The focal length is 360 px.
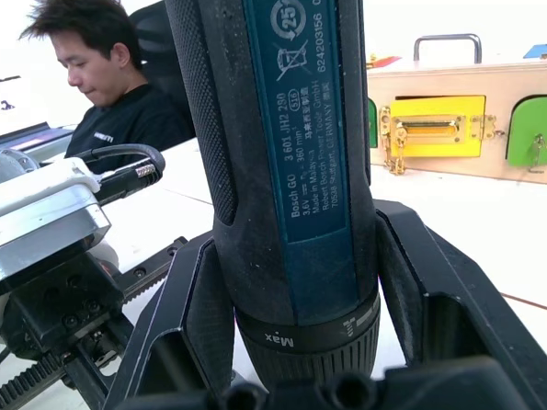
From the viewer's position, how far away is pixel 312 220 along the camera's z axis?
6.9 centimetres

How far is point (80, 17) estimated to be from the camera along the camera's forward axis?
85.2 cm

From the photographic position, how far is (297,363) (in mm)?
82

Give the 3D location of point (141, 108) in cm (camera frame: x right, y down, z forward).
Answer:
(-34.0, -24.6, 91.4)

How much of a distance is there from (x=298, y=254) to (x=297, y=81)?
32 millimetres

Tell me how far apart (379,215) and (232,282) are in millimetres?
37

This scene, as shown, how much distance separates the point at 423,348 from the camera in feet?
0.212

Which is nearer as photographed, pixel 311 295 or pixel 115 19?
pixel 311 295

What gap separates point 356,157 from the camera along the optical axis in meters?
0.070

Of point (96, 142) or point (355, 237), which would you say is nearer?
point (355, 237)

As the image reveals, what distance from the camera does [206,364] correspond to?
6.7 centimetres

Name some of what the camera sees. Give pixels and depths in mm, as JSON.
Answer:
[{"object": "seated person", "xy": [100, 73], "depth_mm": 890}]

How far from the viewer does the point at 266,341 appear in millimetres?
83

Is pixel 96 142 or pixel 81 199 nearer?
pixel 81 199

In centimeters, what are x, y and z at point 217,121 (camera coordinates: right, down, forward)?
(-1.0, -1.5, 6.5)

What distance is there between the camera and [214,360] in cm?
7.2

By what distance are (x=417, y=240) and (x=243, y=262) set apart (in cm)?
3.5
